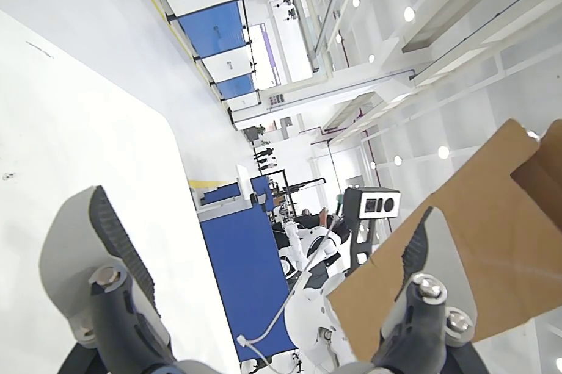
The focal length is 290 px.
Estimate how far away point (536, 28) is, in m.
3.54
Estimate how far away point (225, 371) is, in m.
0.54
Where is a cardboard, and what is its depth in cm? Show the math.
Location: (512, 207)
Endpoints: (445, 182), (512, 327)
Span in pixels = sqrt((512 - 445)^2 + (327 - 182)^2) = 160 px
True span: about 9.5 cm
Depth = focal length * true span / span in pixels = 290 * 9.5 / 160 = 17.2 cm
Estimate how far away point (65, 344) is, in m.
0.21
